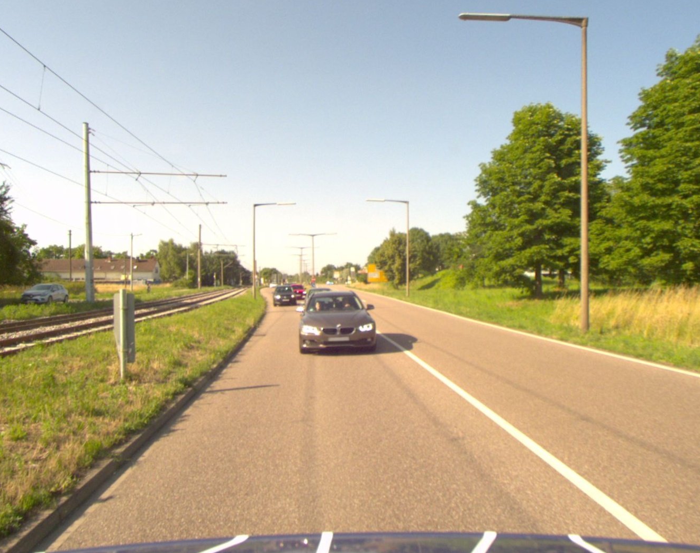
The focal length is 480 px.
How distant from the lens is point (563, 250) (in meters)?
24.8

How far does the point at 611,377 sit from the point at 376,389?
4083 millimetres

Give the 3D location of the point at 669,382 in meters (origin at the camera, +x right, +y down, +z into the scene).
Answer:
(5.04, 1.70, 7.84)

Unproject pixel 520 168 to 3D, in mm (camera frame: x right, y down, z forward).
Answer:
(9411, -5958, 27505)

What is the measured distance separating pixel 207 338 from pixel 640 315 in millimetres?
11736

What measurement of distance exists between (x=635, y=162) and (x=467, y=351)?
15.3 metres

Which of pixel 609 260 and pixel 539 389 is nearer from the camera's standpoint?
pixel 539 389

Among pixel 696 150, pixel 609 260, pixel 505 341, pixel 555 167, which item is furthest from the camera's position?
pixel 555 167

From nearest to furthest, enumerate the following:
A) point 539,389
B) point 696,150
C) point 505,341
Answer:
point 539,389 → point 505,341 → point 696,150

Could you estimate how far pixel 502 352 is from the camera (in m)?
11.3

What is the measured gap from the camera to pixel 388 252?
7589 cm

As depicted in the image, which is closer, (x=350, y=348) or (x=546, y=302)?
(x=350, y=348)

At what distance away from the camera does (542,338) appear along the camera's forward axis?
14.2 m

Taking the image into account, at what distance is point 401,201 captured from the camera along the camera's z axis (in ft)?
143

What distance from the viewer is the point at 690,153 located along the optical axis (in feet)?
61.2

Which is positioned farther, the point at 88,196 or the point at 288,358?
the point at 88,196

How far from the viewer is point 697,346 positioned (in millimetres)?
10538

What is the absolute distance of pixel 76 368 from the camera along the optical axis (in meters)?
7.10

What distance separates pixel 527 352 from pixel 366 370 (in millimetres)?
4248

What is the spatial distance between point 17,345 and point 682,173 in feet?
74.2

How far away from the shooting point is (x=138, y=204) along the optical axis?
1038 inches

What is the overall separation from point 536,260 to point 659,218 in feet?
18.6

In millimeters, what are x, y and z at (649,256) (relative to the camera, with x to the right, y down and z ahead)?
(13442, -831, 22509)
